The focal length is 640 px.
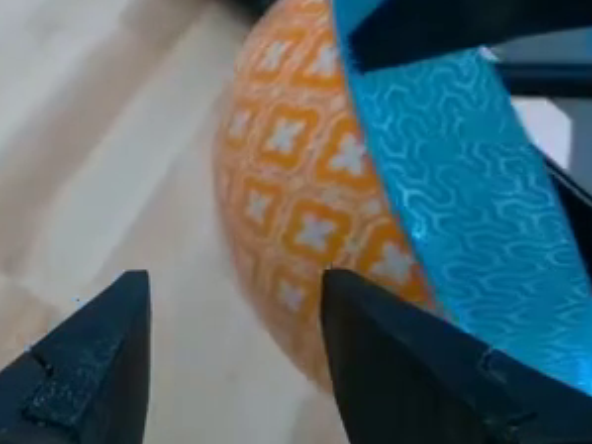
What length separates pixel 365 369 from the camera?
0.092 meters

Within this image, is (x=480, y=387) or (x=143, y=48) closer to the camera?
(x=480, y=387)

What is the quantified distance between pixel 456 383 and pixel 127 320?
0.040m

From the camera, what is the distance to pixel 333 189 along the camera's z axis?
10.9 centimetres

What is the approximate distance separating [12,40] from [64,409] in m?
0.365

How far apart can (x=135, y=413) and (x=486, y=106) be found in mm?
155

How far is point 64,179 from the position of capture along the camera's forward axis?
34.6 centimetres

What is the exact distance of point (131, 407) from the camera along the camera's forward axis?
3.31 inches

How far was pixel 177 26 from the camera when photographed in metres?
0.449

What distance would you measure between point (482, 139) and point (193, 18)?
31.7cm

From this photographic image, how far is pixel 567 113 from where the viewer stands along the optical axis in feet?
2.131

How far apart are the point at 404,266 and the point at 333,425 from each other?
0.297m

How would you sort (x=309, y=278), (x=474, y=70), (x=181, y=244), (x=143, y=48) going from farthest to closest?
1. (x=143, y=48)
2. (x=181, y=244)
3. (x=474, y=70)
4. (x=309, y=278)

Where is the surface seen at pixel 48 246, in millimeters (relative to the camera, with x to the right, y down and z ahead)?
(-131, 14, 324)

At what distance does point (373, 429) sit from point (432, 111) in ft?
0.429

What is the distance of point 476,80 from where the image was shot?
0.206m

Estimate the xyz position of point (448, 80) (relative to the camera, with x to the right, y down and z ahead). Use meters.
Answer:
(0.045, -0.043, 0.205)

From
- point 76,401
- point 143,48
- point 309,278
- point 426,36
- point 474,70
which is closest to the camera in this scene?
point 76,401

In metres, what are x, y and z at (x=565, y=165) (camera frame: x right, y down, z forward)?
(0.225, -0.049, 0.592)

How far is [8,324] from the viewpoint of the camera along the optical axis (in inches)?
11.65

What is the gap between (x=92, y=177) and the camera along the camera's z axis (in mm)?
357

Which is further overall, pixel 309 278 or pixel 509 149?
pixel 509 149

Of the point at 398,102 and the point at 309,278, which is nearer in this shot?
the point at 309,278
